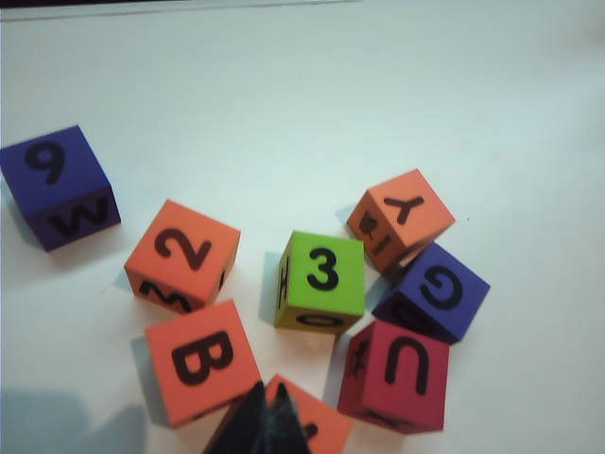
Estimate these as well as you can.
Query: Please compare point (366, 437) and point (458, 91) and say which is nearer to the camera.
Result: point (366, 437)
Query: Point (250, 369) is how far from point (57, 231)? (in cm) Number only.
Result: 15.2
Query: distance from camera to point (250, 369)? (in cm) Number only.
Result: 23.6
